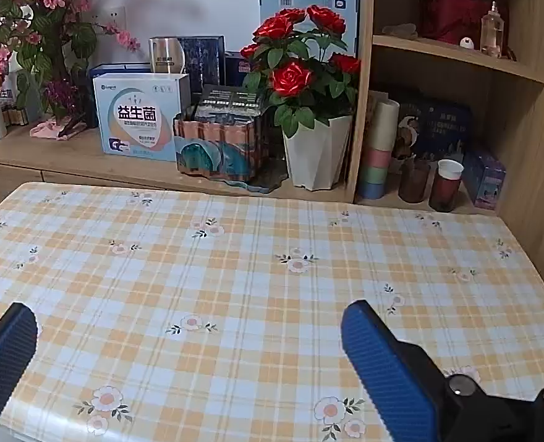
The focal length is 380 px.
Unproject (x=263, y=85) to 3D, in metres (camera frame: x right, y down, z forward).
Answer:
(-0.011, -0.287, 0.777)

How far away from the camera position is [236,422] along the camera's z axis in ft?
1.298

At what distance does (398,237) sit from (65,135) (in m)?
1.099

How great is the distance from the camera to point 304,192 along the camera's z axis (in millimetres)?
912

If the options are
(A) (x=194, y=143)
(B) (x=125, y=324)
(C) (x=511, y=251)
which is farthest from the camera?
(A) (x=194, y=143)

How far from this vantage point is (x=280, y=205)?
2.636 ft

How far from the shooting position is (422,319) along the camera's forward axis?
1.800 ft

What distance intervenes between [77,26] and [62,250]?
0.834 metres

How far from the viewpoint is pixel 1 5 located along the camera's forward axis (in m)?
0.823

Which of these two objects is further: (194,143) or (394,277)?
(194,143)

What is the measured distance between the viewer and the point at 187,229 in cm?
70.7

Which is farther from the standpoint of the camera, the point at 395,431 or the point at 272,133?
the point at 272,133

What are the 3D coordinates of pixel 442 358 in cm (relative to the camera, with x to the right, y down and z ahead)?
(25.3, 19.5, 48.5)

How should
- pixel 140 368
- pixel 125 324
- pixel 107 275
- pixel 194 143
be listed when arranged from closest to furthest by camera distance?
1. pixel 140 368
2. pixel 125 324
3. pixel 107 275
4. pixel 194 143

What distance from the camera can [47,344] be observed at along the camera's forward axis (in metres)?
0.442

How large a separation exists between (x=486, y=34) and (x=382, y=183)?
0.443 m

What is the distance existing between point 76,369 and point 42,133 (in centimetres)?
106.9

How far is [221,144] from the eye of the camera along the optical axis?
875mm

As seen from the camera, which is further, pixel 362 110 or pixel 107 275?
pixel 362 110

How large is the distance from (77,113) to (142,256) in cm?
84.3

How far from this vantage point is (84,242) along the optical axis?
643 mm

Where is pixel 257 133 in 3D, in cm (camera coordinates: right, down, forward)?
(-3.2, -21.0, 90.8)

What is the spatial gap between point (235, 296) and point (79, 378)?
0.259 meters
